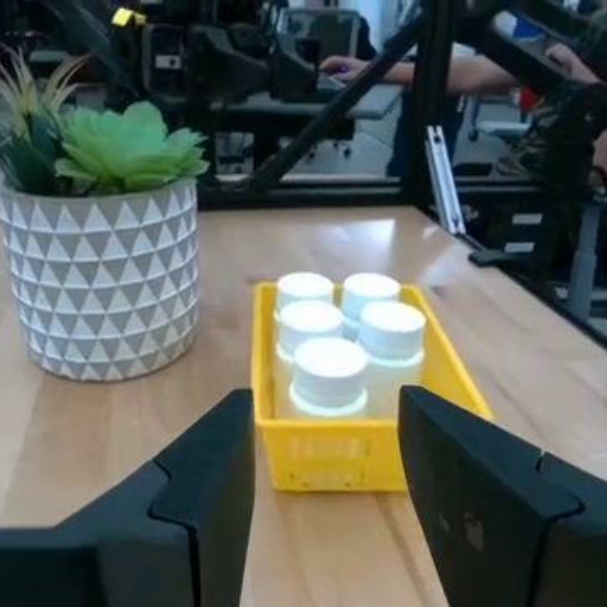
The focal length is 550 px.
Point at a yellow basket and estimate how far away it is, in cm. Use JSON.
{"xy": [329, 456], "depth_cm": 26.3}
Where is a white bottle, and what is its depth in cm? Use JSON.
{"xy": [329, 397], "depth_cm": 26.3}
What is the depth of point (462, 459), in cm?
7.6
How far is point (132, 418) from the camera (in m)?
0.34
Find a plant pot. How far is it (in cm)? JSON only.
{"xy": [102, 252], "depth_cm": 32.7}
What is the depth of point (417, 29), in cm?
65.4
